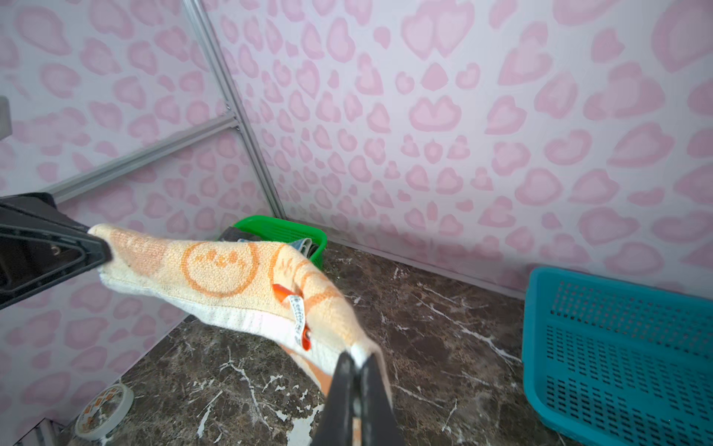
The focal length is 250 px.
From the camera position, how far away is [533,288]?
456 millimetres

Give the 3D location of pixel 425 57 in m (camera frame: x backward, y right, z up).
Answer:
(-0.446, 0.127, 0.275)

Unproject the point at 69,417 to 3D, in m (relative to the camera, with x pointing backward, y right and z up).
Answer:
(-0.592, -0.677, -0.432)

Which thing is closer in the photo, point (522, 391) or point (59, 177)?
point (522, 391)

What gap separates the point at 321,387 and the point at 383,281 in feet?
1.841

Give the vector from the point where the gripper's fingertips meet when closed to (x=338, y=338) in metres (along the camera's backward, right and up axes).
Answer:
(-0.007, -0.005, 0.007)

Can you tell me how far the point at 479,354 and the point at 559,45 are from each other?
49.6cm

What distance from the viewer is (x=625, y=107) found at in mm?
346

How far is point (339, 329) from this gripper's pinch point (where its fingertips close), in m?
0.013

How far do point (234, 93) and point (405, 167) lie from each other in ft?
1.831

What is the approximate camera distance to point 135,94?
59.0cm

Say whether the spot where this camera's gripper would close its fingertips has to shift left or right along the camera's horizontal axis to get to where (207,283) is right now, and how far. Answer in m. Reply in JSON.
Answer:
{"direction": "left", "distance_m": 0.098}

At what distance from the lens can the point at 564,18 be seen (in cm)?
33.5

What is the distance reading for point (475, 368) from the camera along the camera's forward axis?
0.472m

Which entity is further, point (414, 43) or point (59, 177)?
point (59, 177)

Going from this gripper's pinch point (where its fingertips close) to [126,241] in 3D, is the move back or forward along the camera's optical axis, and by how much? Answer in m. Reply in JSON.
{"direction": "forward", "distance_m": 0.088}

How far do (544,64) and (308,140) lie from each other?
0.529 meters

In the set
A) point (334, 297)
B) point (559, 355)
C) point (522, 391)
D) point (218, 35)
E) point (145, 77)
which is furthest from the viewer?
point (218, 35)

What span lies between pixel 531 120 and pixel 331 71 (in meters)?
0.405

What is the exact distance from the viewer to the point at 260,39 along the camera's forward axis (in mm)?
611

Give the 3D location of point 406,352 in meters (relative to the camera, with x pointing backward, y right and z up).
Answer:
(-0.519, 0.107, -0.253)

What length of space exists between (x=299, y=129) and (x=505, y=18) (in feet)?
1.646

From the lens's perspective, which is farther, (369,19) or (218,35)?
(218,35)

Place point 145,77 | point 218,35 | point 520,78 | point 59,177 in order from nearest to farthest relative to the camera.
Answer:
1. point 520,78
2. point 59,177
3. point 145,77
4. point 218,35

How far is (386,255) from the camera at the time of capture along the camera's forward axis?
744 millimetres

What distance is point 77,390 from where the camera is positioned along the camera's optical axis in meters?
0.595

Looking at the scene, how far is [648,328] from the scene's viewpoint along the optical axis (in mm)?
429
